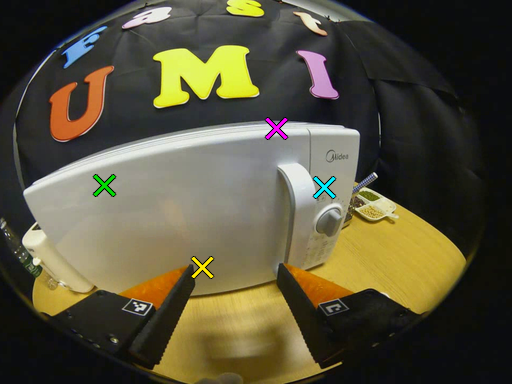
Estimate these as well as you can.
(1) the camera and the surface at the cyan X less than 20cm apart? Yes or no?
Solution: Yes.
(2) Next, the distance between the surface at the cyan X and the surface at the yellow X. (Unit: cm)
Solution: 16cm.
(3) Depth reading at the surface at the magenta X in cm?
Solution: 12cm.
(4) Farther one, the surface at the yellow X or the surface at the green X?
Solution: The surface at the yellow X.
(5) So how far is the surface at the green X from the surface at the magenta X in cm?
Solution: 15cm.
